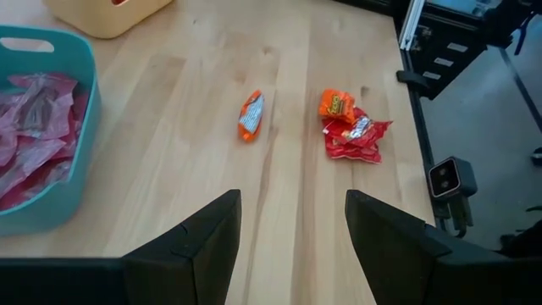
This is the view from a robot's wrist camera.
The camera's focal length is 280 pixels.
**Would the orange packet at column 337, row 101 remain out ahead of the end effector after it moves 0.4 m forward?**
No.

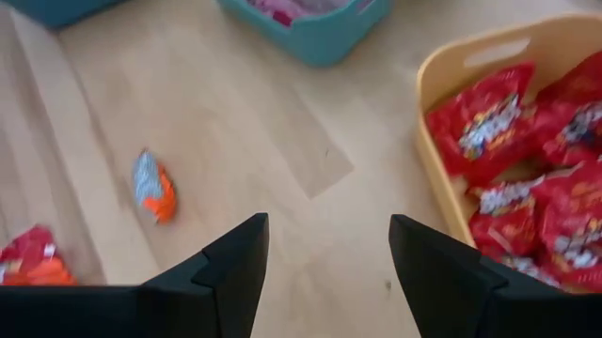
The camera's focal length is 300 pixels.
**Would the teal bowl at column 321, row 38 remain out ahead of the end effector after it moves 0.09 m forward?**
Yes.

